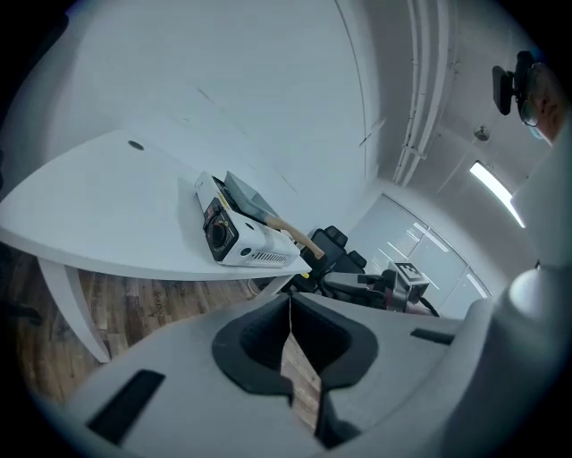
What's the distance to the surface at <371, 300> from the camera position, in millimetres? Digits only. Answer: 193
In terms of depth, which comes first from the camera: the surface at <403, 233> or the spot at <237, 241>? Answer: spot at <237, 241>
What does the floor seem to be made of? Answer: Wood or wood-look planks
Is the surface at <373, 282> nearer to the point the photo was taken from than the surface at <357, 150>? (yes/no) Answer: Yes
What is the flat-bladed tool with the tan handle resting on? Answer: It is resting on top of the white boxy device with a round lens.
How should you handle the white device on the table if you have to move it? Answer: Grip it gently by its sides, keep it level and avoid touching the round lens on its front.
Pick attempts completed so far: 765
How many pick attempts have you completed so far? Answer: I have completed 765 pick attempts so far.
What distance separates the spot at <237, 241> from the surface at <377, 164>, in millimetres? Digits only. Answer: 2737
